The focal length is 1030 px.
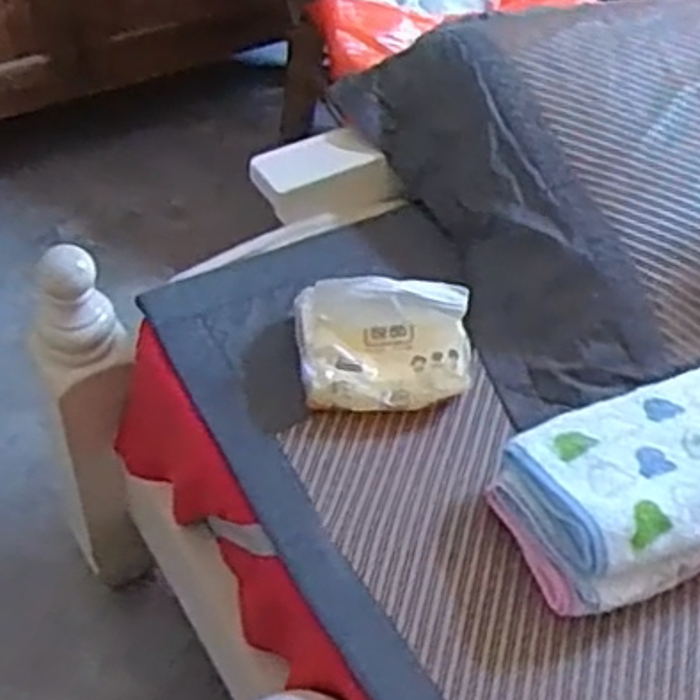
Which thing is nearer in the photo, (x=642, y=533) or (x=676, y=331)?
(x=642, y=533)

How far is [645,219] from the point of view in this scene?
821 mm

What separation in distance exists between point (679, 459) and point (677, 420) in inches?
1.57

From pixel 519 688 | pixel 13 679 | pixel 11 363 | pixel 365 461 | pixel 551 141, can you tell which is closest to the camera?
pixel 519 688

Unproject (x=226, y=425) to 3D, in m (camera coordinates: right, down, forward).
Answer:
(-0.092, 0.056, 0.770)

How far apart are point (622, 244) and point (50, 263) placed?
44.7 cm

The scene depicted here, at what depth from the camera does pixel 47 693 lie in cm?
112.4

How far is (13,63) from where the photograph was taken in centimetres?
143.4

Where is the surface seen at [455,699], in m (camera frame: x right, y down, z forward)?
(0.066, 0.216, 0.636)

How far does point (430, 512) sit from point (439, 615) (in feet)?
0.262

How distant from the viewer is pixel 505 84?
0.866m

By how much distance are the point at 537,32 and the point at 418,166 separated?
15.9 centimetres

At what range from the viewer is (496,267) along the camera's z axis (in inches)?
32.74

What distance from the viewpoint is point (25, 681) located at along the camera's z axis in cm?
114.8

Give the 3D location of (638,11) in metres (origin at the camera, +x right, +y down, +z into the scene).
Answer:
(0.272, -0.318, 0.957)

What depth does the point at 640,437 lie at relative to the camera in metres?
0.711

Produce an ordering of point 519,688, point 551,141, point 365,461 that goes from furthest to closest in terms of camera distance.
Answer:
point 551,141, point 365,461, point 519,688

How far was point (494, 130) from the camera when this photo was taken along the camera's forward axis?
0.852 m

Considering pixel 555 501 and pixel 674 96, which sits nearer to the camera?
pixel 555 501

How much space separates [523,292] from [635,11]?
333mm

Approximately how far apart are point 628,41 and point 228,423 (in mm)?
491

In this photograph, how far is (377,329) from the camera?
77.7 centimetres

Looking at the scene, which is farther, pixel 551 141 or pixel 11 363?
pixel 11 363
